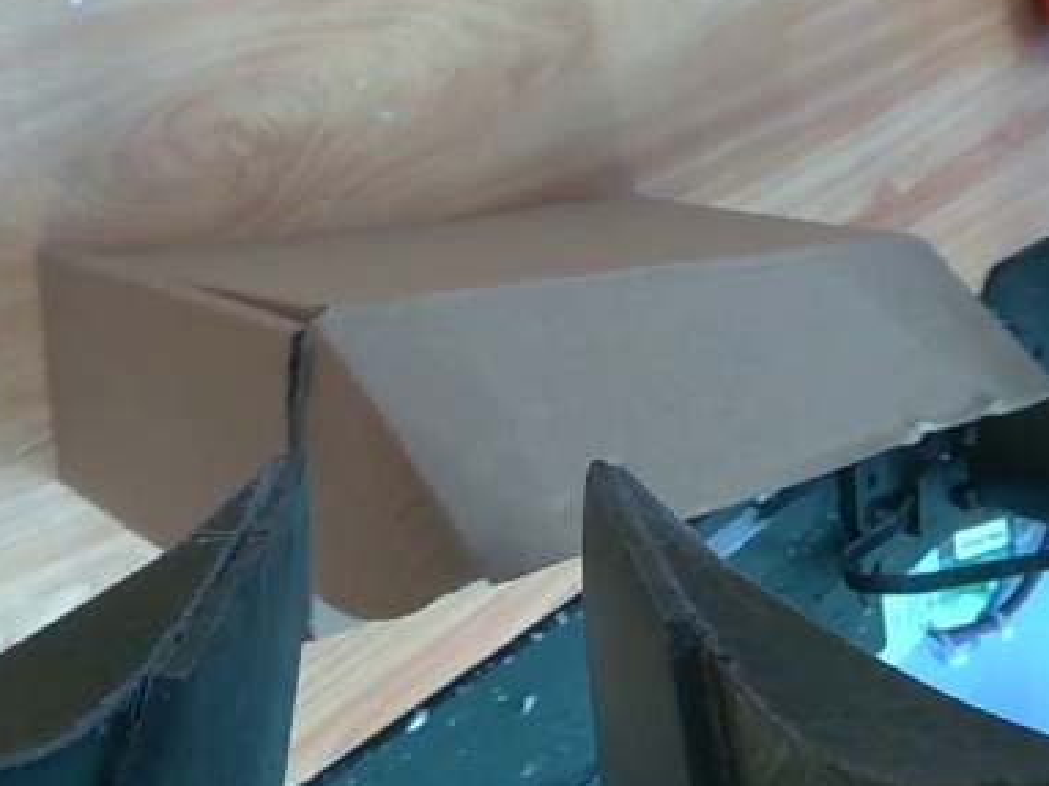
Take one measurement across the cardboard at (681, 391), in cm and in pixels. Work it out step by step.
True size ≈ 20.7 cm
Opposite edges: (58, 448), (1029, 360)
Size in the image = √((1029 - 58)² + (448 - 360)²) = 975 px
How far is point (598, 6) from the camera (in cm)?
33.1
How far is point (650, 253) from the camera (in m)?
0.234
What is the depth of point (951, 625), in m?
0.537
